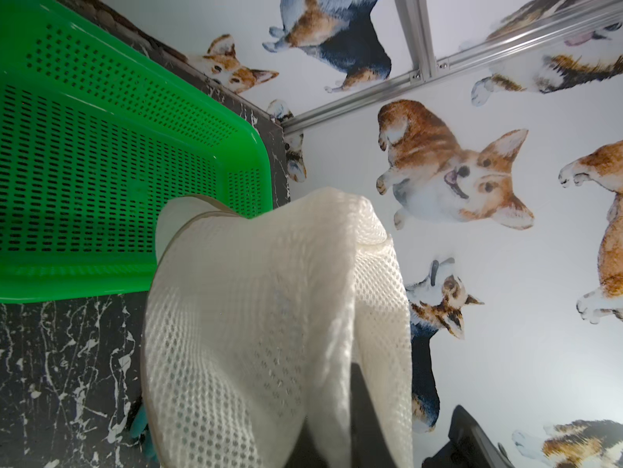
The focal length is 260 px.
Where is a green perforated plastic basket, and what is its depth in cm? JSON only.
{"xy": [103, 139], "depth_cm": 35.4}
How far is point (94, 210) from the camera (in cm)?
33.5
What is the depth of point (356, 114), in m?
0.730
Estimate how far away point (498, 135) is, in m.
0.587
